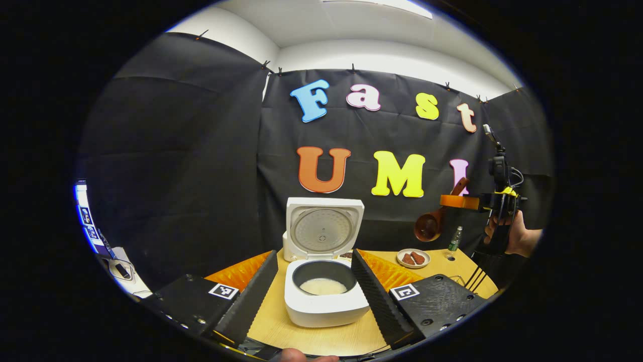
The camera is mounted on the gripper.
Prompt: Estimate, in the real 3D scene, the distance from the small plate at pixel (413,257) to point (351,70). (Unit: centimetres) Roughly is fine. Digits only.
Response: 138

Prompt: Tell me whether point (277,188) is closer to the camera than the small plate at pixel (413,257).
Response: no

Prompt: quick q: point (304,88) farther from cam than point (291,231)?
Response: yes

